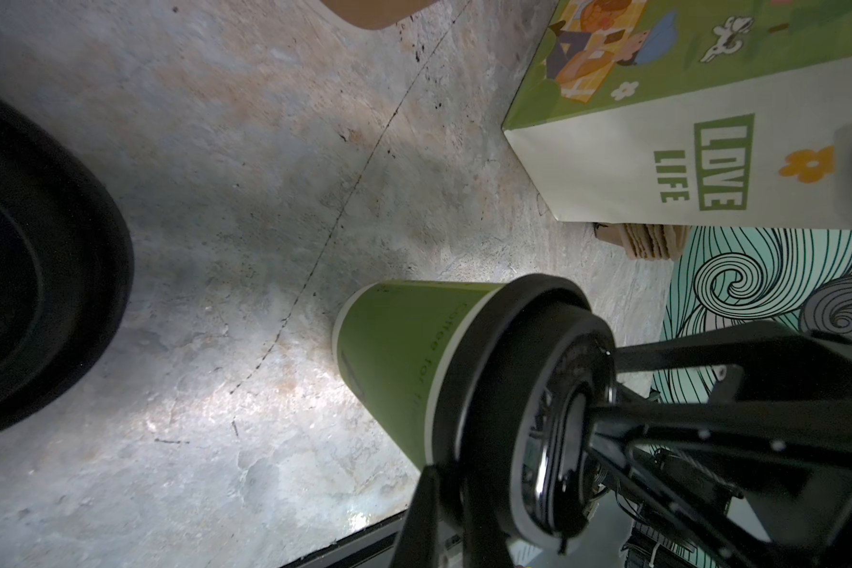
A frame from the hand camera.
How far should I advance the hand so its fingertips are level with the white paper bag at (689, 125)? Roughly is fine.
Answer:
13 centimeters
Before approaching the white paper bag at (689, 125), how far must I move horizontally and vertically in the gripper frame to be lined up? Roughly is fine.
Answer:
right: 13 centimeters, up: 9 centimeters
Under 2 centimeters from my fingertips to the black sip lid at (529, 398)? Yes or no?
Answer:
no
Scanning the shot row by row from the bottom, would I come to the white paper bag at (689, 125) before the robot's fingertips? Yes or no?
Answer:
no
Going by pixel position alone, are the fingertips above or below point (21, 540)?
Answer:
above
